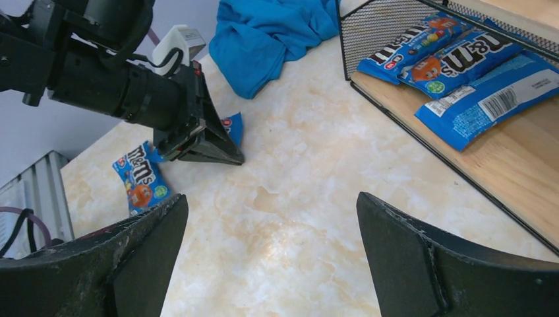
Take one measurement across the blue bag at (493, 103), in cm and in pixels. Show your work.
Real size ≈ 4.7 cm
Edge pixels: (478, 79), (503, 120)
Size in the image = √((503 - 478)² + (120 - 79)²) = 48 px
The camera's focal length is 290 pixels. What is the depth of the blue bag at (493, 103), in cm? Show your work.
Depth = focal length × real size / size in the image = 290 × 4.7 / 48 = 28.4 cm
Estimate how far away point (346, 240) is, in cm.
28.5
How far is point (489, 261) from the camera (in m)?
0.06
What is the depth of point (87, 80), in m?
0.24
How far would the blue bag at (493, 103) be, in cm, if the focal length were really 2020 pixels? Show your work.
Depth = focal length × real size / size in the image = 2020 × 4.7 / 48 = 197.8 cm
